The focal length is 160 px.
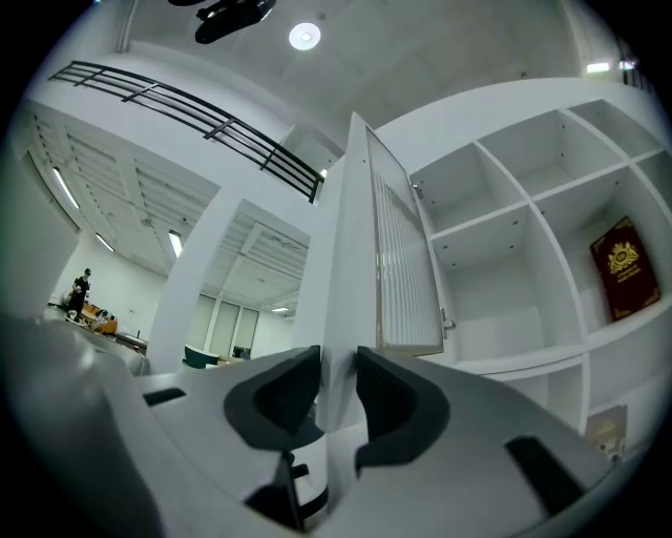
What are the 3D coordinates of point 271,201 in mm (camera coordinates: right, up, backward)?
(-677, 678, -1463)

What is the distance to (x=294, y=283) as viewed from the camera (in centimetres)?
359.2

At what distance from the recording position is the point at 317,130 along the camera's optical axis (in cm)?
281.2

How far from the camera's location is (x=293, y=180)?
6.920 ft

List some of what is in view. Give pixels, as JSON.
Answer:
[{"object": "red book", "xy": [627, 268]}]

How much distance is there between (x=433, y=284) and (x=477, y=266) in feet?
1.136

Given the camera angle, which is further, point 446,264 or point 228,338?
point 228,338

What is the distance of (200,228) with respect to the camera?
946mm

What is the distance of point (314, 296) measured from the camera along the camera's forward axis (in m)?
1.223

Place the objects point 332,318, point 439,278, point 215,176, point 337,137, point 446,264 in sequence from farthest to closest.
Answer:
point 337,137, point 215,176, point 446,264, point 439,278, point 332,318

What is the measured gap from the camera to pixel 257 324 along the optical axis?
5.936 metres

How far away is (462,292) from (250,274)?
150.69 inches

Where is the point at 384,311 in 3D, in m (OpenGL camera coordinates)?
(0.043, -0.041, -0.142)

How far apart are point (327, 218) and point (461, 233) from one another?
4.590 feet

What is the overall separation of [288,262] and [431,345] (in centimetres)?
273.4

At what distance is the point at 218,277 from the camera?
3.550 m

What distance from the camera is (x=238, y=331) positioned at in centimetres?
544.1

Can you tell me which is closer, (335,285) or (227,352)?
(335,285)
